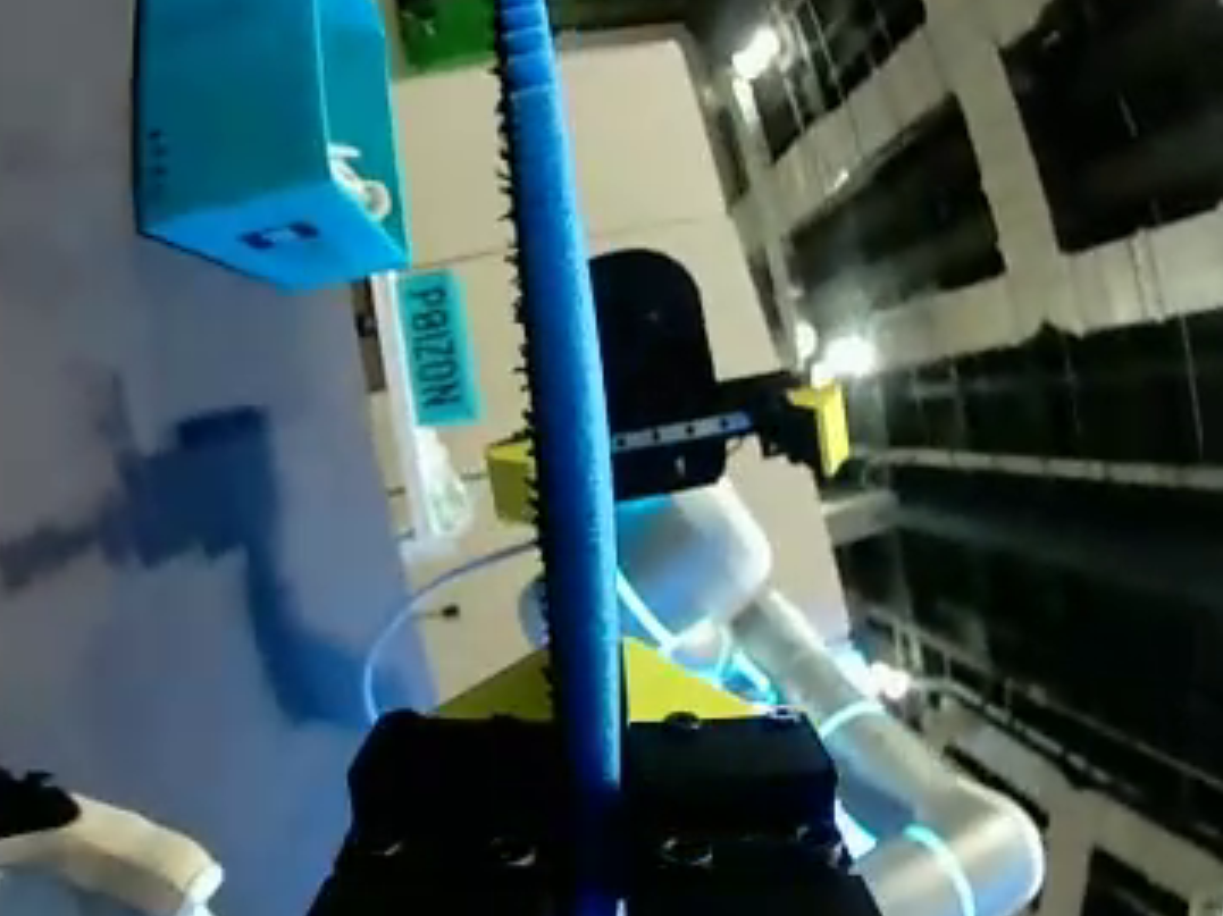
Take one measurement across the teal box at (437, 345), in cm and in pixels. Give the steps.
Physical span: about 40.1 cm
Opposite edges: (428, 275), (448, 423)
Apparent span = sqrt((448 - 428)^2 + (423 - 275)^2) = 149 px
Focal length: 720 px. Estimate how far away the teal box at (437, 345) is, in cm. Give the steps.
Distance from the camera = focal length * physical span / apparent span = 720 * 40.1 / 149 = 193.8 cm
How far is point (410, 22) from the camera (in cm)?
579.4
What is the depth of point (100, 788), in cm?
22.9
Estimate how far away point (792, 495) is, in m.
2.32
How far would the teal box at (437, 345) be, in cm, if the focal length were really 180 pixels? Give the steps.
Distance from the camera = focal length * physical span / apparent span = 180 * 40.1 / 149 = 48.4 cm
